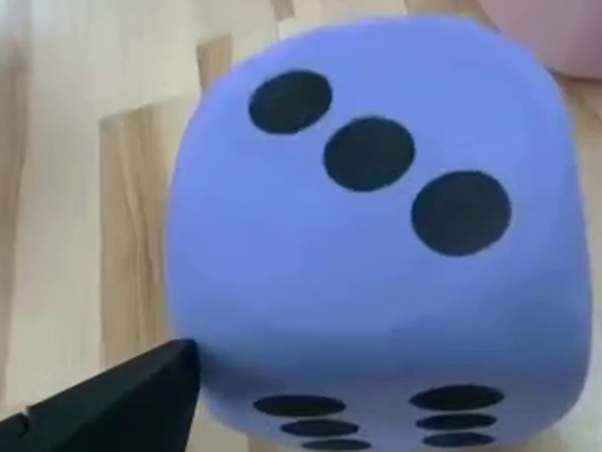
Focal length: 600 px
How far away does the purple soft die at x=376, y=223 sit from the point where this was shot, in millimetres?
Looking through the camera, the purple soft die at x=376, y=223 is about 96 millimetres away.
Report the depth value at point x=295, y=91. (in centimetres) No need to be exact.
Measured from the camera, point x=295, y=91 is 11 centimetres away.
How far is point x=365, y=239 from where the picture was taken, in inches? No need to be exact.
Along the camera's viewing axis, point x=365, y=239 is 4 inches out.
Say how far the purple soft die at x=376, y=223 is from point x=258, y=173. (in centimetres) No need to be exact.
Straight-line distance, the purple soft die at x=376, y=223 to point x=258, y=173: 2 centimetres.
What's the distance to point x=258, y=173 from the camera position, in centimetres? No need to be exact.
Point x=258, y=173 lies at roughly 11 centimetres from the camera.
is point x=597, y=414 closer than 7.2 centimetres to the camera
No.
